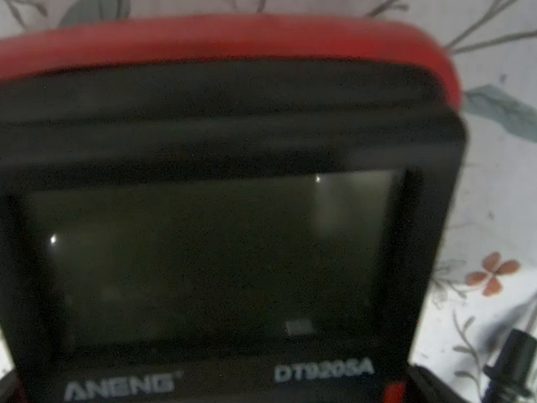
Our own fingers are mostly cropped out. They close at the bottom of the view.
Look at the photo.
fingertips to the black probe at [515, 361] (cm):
9
